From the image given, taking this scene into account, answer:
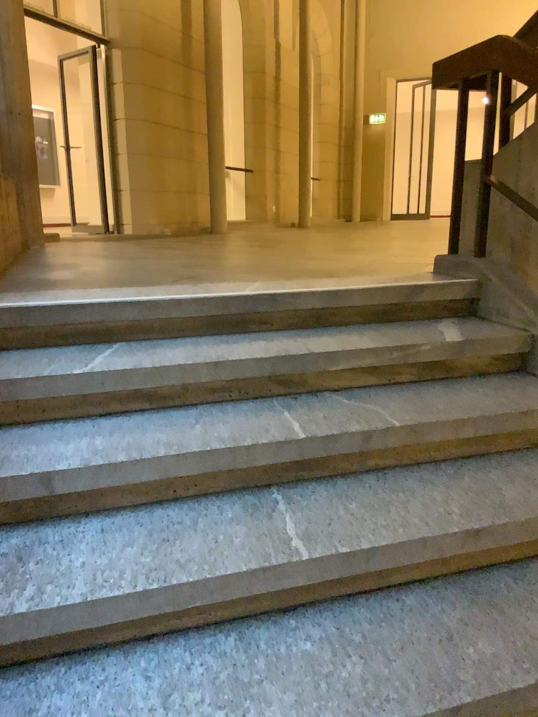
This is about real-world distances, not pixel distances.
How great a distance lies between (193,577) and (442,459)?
2.93 ft

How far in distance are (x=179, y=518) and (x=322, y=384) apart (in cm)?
71

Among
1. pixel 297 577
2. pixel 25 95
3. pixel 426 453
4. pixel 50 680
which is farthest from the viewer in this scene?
pixel 25 95

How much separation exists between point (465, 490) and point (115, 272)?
185 cm

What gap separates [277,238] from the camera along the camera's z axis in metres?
4.91

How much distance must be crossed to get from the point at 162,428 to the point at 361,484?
0.59 metres

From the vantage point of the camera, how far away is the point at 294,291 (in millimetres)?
2262

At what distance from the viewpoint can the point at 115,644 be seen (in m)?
1.28

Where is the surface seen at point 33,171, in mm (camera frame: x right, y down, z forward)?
(-1700, -1305, 4328)

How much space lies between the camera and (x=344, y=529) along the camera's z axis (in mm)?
1444

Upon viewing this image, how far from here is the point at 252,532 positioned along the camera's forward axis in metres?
1.44

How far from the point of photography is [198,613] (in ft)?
4.44

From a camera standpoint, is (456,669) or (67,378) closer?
(456,669)

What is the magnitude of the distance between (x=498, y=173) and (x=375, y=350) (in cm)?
113

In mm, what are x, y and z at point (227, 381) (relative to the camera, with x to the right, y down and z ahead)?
(-130, 97, 1901)

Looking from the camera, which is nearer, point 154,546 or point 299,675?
point 299,675

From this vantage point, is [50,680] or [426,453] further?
[426,453]

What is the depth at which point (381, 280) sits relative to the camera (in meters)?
2.50

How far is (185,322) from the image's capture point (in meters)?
2.14

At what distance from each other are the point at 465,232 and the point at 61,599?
2.24m

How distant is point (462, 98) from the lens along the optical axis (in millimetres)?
2508

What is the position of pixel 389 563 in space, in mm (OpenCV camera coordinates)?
(291, 508, 1425)

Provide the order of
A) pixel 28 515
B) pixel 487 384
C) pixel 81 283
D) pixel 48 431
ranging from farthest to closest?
pixel 81 283
pixel 487 384
pixel 48 431
pixel 28 515
